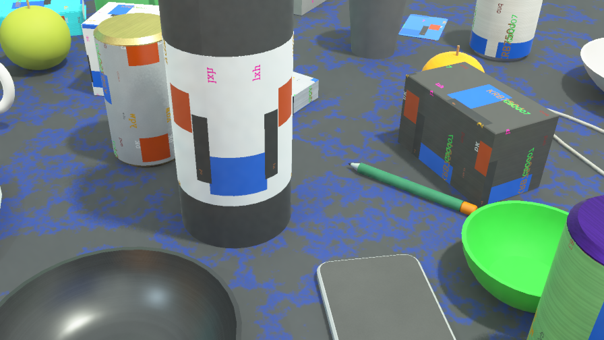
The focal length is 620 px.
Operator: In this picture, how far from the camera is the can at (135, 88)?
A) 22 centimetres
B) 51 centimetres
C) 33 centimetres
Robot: B
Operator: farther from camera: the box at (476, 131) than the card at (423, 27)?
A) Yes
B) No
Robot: B
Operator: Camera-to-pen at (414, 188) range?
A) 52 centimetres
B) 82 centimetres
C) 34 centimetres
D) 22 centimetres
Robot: A
